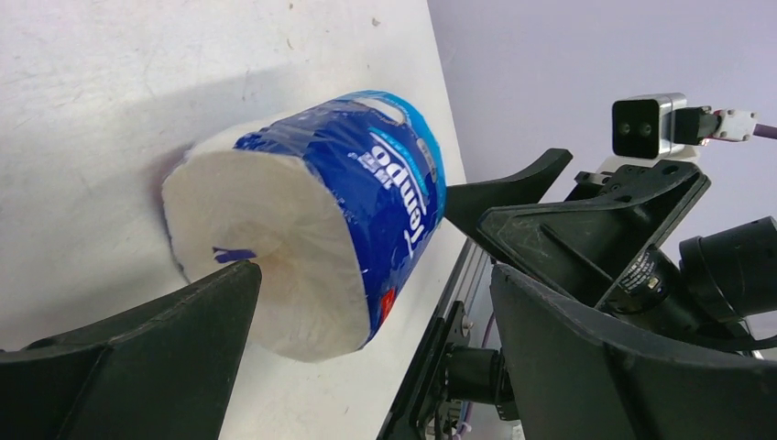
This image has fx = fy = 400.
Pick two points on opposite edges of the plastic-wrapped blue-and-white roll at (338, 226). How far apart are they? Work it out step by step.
Real size ≈ 13.1 cm
Edge pixels: (184, 270), (444, 196)
Apparent size = sqrt((444 - 184)^2 + (270 - 196)^2) = 270 px
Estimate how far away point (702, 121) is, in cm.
24.5
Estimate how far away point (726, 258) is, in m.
0.249
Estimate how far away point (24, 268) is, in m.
0.137
